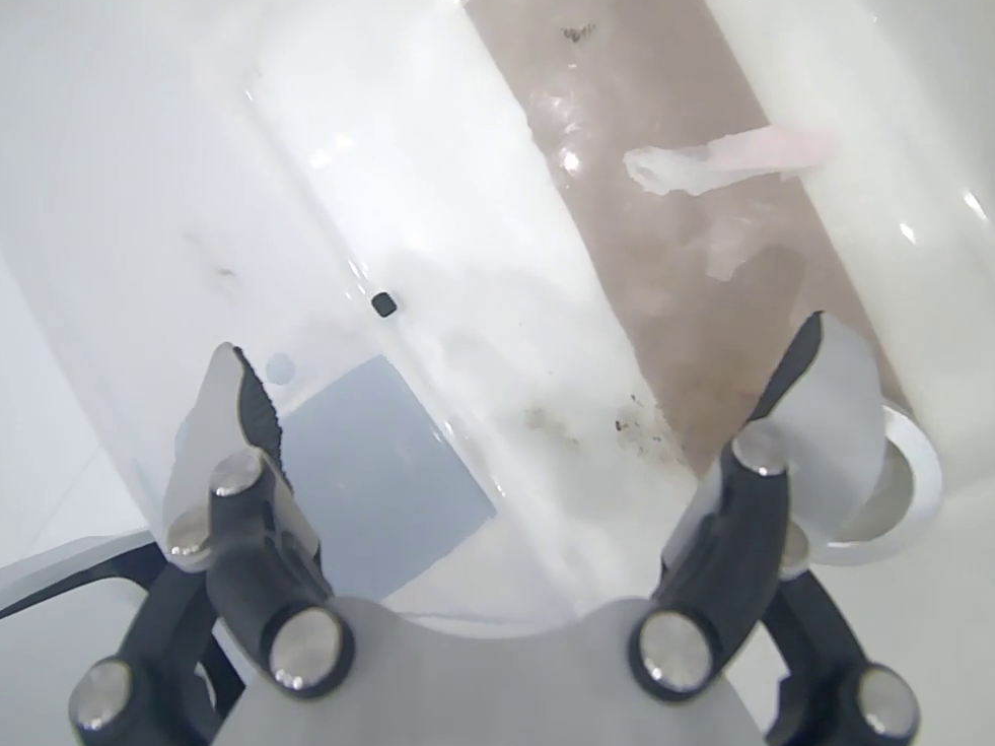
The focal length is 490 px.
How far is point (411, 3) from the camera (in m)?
0.157
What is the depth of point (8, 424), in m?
1.666
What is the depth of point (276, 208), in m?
0.196
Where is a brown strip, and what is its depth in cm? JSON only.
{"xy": [612, 8], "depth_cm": 13.5}
